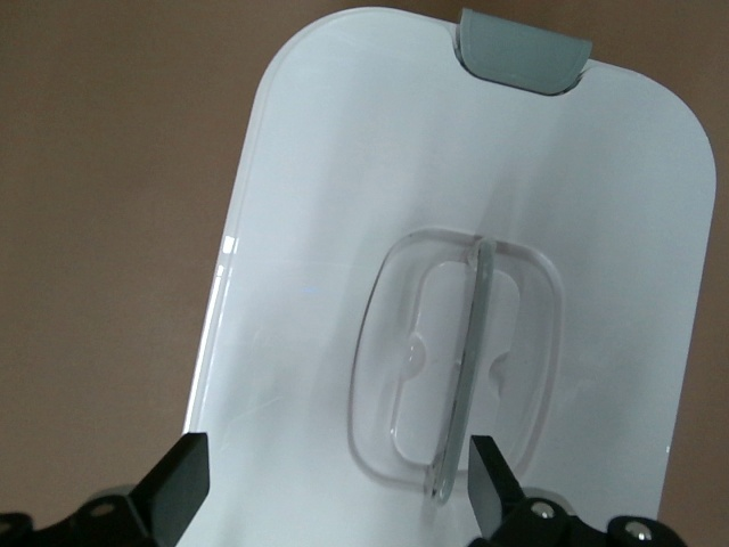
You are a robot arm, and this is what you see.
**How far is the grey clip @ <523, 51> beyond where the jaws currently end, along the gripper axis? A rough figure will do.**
Approx. 7 cm.

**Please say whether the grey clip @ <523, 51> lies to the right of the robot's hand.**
yes

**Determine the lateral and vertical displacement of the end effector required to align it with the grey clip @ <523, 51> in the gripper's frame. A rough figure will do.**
Right by 9 cm, up by 17 cm.

